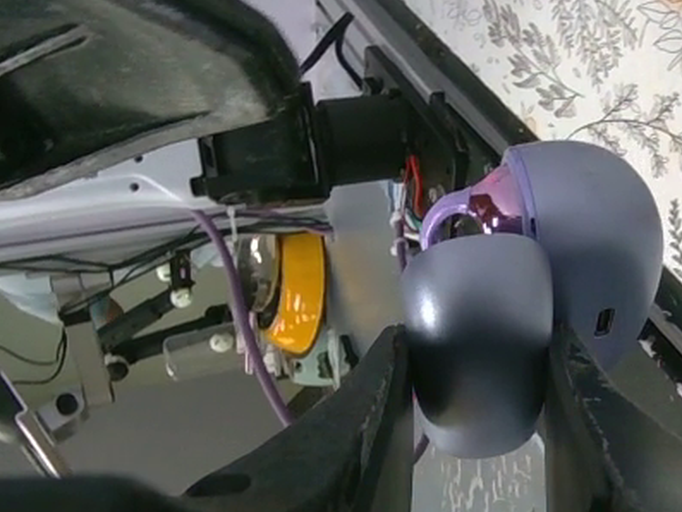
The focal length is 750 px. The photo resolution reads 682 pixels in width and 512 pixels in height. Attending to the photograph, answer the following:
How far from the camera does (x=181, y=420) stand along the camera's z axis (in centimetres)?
212.2

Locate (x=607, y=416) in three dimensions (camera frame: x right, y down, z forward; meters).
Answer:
(0.033, 0.020, 0.089)

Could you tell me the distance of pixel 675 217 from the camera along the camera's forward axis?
0.877 ft

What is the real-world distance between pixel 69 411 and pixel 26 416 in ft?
0.733

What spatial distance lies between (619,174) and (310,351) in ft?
3.058

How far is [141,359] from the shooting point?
52.59 inches

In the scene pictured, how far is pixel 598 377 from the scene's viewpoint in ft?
0.340

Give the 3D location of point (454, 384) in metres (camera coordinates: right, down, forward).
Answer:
(0.019, 0.022, 0.124)

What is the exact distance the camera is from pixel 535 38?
0.352 metres

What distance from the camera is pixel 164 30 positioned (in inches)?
4.99

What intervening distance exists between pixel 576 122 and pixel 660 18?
0.249 ft

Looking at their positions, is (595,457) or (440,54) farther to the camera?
(440,54)

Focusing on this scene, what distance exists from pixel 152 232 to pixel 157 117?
0.789m

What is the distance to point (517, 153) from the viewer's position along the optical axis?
0.132m

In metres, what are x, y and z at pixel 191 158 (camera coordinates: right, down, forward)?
(-0.091, -0.062, 0.495)

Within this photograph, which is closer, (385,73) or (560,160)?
(560,160)

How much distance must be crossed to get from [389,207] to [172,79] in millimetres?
515

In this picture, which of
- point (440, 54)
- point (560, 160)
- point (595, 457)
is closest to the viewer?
point (595, 457)

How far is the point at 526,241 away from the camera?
120 millimetres

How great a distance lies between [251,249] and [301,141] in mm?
548

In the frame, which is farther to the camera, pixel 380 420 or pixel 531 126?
pixel 531 126

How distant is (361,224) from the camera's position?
76.2cm

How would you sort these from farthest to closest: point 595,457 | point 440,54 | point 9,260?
1. point 9,260
2. point 440,54
3. point 595,457
